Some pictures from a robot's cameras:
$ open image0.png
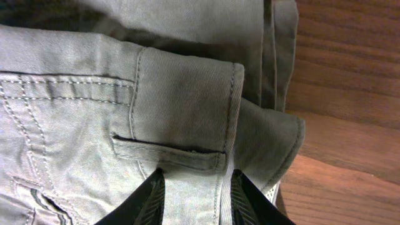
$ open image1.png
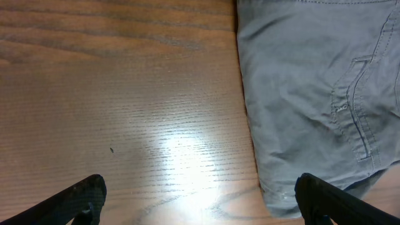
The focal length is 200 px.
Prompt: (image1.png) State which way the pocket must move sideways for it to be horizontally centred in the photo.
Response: left

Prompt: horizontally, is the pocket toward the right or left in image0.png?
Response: left

